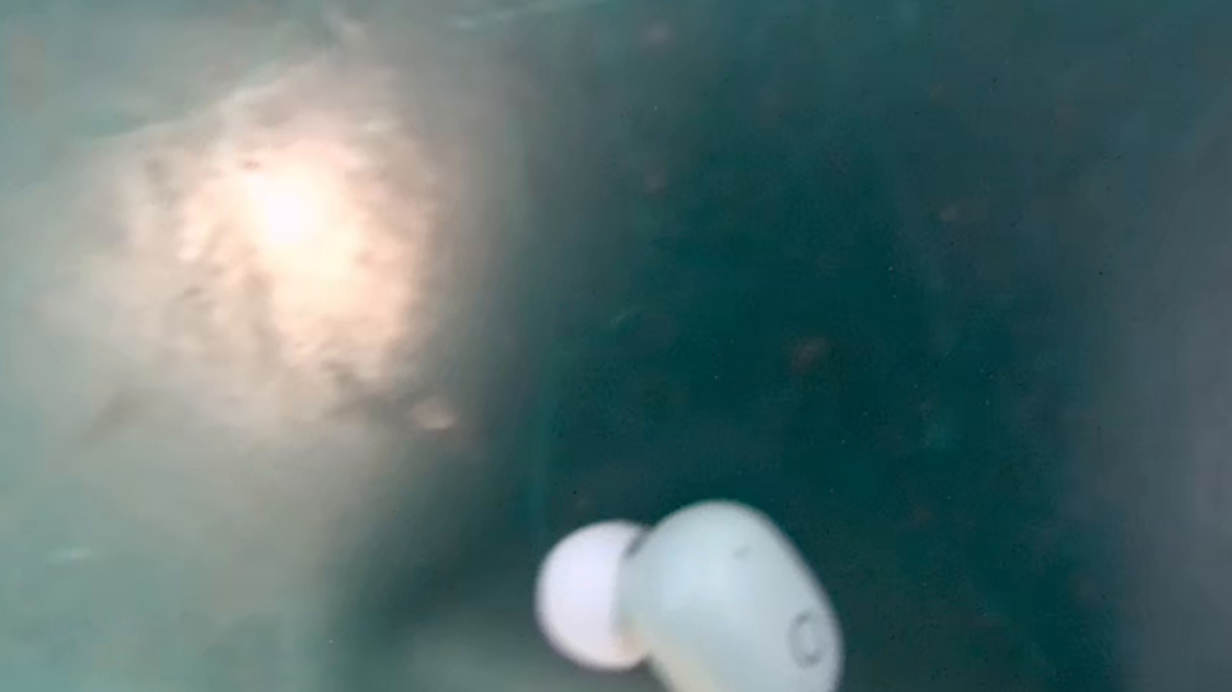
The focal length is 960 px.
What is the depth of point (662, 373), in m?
0.089
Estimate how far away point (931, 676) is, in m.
0.098
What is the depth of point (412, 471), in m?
0.096
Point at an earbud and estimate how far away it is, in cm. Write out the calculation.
Position in the image: (695, 595)
Opposite edges: (569, 534), (838, 679)
Size in pixels = sqrt((838 - 569)^2 + (679 - 534)^2) = 306 px
Actual size: about 3.0 cm
Depth = focal length * actual size / size in pixels = 960 * 3.0 / 306 = 9.4 cm
